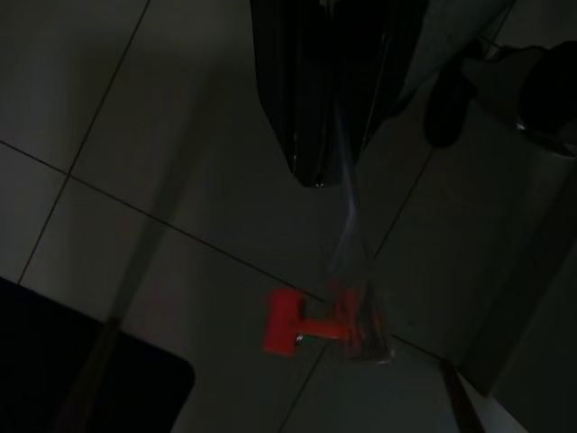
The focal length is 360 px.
the point at (340, 158) depth from viewpoint	77 millimetres
closer to camera (the point at (279, 89) vs the point at (7, 142))	the point at (279, 89)
the point at (96, 136) observed depth	699 millimetres
the point at (76, 151) camera range	702 millimetres
